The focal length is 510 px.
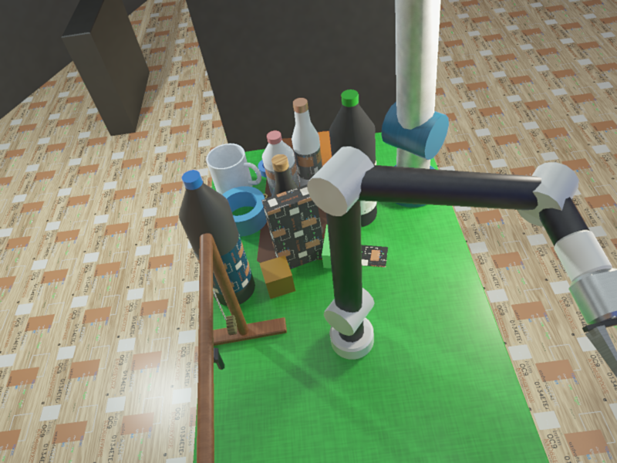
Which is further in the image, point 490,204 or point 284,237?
point 284,237

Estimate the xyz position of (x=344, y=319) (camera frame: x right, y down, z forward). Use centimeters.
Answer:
(5.8, 14.2, 82.4)

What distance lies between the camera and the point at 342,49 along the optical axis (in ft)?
4.757

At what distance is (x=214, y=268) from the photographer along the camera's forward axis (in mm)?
810

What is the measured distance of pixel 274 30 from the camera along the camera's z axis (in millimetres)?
1394

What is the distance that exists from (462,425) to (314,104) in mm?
1059

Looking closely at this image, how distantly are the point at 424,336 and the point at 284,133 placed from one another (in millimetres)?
927

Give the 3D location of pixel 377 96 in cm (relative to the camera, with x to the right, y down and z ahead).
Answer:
(21.2, -41.6, 157.5)

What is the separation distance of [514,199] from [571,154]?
1.878 meters

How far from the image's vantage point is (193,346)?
1851 millimetres

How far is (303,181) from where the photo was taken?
3.921 ft

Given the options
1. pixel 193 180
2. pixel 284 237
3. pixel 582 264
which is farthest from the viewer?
pixel 284 237

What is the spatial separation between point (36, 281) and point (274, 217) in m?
1.630

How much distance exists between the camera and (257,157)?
1.323 metres

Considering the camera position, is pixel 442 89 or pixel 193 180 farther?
pixel 442 89

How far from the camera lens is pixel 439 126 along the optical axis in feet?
3.342

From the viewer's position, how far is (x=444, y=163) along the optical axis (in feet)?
7.648

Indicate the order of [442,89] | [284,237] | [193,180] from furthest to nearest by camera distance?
[442,89] → [284,237] → [193,180]

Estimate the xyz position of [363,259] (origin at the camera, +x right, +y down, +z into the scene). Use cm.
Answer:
(11.4, 5.8, 106.1)

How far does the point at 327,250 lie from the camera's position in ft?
3.399

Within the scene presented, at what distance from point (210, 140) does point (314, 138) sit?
1.646 metres

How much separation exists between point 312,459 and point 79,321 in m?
1.475

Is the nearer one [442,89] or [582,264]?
[582,264]
